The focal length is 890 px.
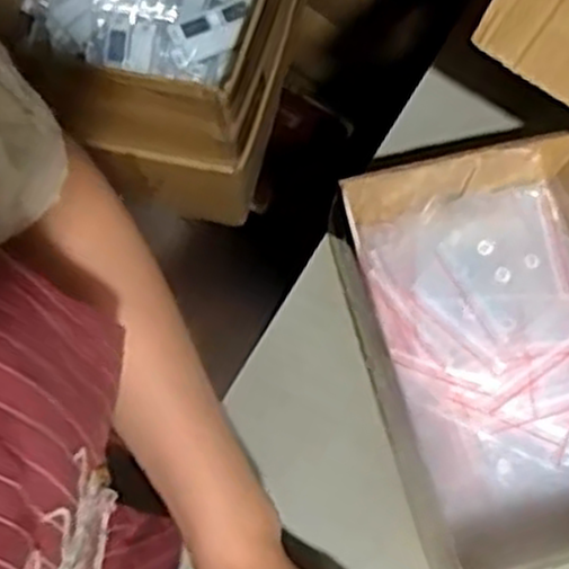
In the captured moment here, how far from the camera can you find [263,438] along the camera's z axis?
1.955ft

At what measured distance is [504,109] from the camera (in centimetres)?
66.3

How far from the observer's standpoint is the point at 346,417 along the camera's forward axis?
599 mm

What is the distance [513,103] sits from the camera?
0.664m

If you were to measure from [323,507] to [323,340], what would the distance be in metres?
0.110

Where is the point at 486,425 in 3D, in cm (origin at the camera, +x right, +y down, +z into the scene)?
(12.7, 8.9, 56.5)

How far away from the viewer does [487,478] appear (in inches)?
22.07

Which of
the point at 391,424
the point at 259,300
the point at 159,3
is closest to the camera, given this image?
the point at 391,424

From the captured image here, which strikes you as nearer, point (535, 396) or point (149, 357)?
point (149, 357)

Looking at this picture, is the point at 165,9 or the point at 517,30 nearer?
the point at 517,30

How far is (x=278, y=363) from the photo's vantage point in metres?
0.611

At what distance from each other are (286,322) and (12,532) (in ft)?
1.144

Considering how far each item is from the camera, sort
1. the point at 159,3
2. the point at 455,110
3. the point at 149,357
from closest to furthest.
the point at 149,357 < the point at 455,110 < the point at 159,3

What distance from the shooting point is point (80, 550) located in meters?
0.343

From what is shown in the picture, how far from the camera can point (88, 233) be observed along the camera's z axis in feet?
1.504

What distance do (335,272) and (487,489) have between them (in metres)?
0.176

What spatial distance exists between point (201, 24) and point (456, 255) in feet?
1.127

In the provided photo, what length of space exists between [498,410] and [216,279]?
42.9cm

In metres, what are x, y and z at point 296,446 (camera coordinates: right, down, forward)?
(0.008, 0.107, 0.594)

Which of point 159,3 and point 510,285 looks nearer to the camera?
point 510,285

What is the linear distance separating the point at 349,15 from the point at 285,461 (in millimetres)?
691

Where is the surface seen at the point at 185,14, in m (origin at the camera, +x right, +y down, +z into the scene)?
(-0.089, -0.243, 0.787)

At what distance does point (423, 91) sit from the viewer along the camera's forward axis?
663 mm
